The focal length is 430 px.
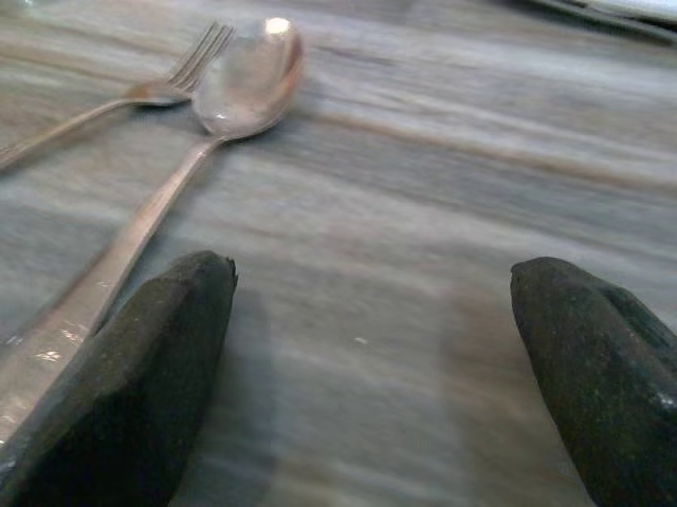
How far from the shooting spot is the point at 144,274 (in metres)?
0.11

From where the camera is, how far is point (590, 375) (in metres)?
0.07

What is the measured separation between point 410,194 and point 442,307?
1.84 inches

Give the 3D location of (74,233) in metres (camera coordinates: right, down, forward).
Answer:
(-0.073, -0.003, 0.117)

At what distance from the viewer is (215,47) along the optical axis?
7.81 inches

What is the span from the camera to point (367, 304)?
10.7 cm

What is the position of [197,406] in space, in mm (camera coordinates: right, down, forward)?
(-25, 29, 77)

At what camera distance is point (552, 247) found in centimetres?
12.6

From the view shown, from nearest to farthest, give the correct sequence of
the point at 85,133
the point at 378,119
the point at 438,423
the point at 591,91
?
1. the point at 438,423
2. the point at 85,133
3. the point at 378,119
4. the point at 591,91

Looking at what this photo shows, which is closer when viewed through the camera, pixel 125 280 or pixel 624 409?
pixel 624 409

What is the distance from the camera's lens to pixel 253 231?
123 mm

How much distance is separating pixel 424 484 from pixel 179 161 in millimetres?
122

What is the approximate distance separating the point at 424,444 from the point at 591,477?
28 millimetres

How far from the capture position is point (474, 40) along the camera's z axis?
0.826 ft

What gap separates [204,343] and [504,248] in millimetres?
89

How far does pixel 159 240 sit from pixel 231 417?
5.7 centimetres

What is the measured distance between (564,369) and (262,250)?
7.8 centimetres

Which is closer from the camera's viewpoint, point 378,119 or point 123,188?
point 123,188

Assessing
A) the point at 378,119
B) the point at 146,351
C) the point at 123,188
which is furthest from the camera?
the point at 378,119

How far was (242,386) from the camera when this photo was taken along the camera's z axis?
8.9 cm

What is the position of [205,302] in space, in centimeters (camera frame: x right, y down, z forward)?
(-2.5, 1.1, 8.1)

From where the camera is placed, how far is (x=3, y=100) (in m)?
0.17

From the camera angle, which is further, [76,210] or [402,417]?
[76,210]
